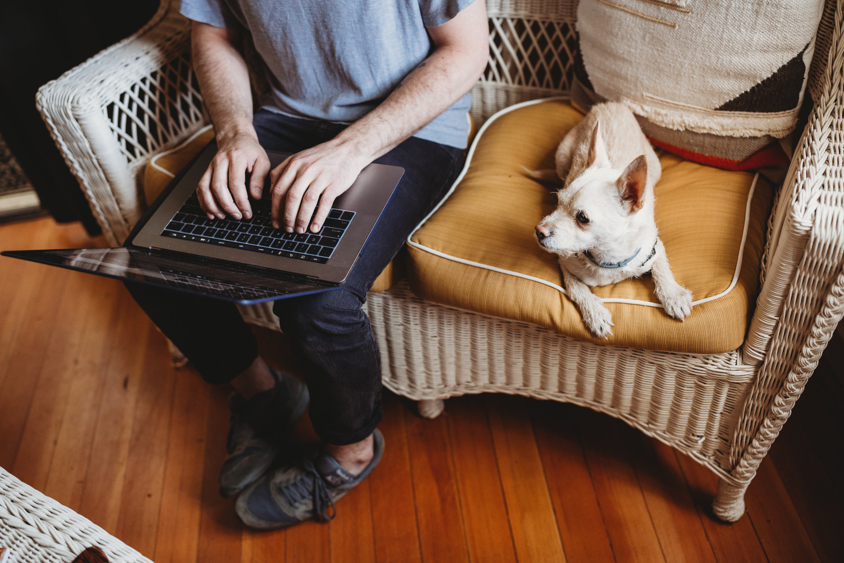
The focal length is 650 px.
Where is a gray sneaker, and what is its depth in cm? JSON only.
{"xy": [300, 490], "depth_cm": 112.9}
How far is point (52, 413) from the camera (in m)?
1.375
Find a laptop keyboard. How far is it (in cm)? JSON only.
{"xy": [259, 232], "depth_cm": 96.8}
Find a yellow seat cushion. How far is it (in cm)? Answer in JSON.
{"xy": [510, 255], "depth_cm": 100.2}
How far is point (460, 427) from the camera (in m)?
1.289
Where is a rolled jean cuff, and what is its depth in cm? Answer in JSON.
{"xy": [354, 434], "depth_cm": 106.1}
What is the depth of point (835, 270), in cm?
82.3
